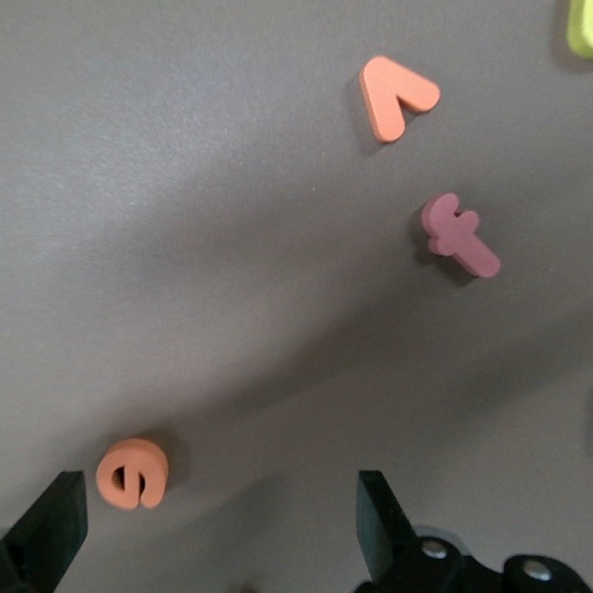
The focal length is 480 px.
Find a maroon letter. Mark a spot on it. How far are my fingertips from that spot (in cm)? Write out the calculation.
Where the fingertips would meet: at (222, 482), depth ≈ 16.4 cm
Maroon letter: at (458, 235), depth ≈ 16.1 cm
Forward = object depth - fingertip depth = 16.1 - 16.4 = -0.3 cm
Right of the fingertips ≈ 8.0 cm
Down from the fingertips ≈ -8.5 cm
Straight-line distance = √(forward² + right² + down²) = √((-0.3)² + 8.0² + (-8.5)²) = 11.7 cm
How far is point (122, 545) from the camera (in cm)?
18.9
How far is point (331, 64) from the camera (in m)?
0.154
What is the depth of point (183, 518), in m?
0.187
